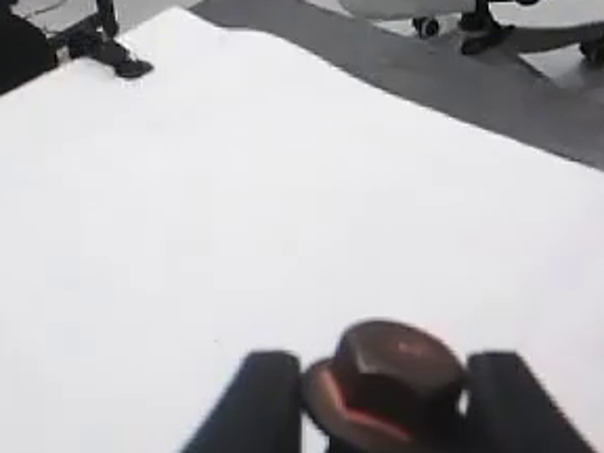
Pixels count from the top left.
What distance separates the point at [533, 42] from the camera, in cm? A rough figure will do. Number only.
193

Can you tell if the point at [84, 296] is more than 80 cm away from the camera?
nope

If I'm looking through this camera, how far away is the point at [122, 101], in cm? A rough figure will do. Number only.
71

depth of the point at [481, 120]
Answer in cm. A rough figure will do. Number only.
64

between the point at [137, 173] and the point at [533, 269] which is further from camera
point at [137, 173]

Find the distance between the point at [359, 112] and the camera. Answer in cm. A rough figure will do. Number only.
66

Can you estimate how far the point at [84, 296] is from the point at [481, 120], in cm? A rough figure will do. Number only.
26

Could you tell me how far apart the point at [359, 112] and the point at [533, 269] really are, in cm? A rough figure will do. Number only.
18

